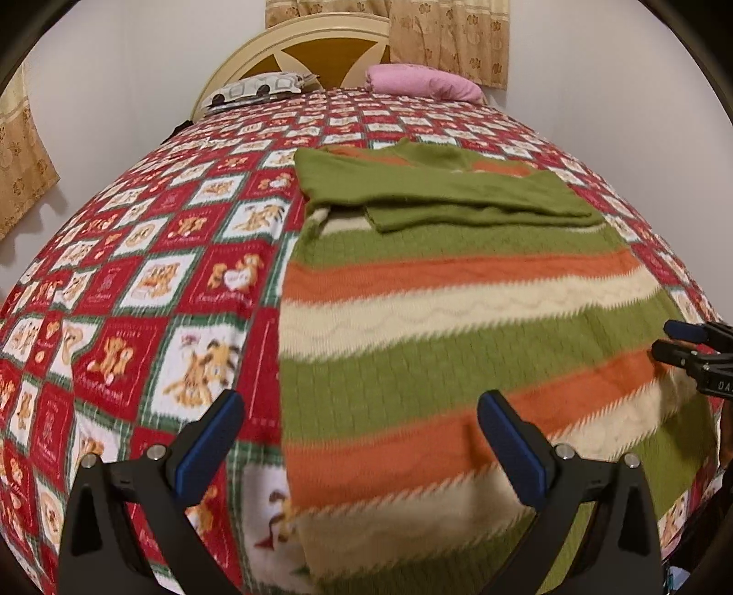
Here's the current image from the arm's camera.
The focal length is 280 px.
hey which is further back, pixel column 363, row 537 or pixel column 409, row 278
Of pixel column 363, row 537 and pixel column 409, row 278, the more remote from the camera is pixel column 409, row 278.
Distance from camera to pixel column 246, row 110: does it exceed 500 millimetres?
Yes.
Is pixel column 120, row 267 less than 200 millimetres away from where the picture was taken?
No.
From where the camera stands, is pixel column 277, row 225 or pixel column 529, row 243 closer?
Depth-wise, of pixel column 277, row 225 and pixel column 529, row 243, the nearer is pixel column 529, row 243.
Guess how far pixel column 529, row 440 is from the lens.
Measured from the camera, pixel column 529, row 440 is 70 millimetres away.
Q: distance between pixel column 277, row 225 and pixel column 246, row 110?
Pixel column 277, row 225 and pixel column 246, row 110 are 1134 millimetres apart.
If you measured straight from pixel column 529, row 440 to pixel column 363, row 537 with a ruler, what would you get?
The distance of pixel column 529, row 440 from pixel column 363, row 537 is about 85 millimetres.
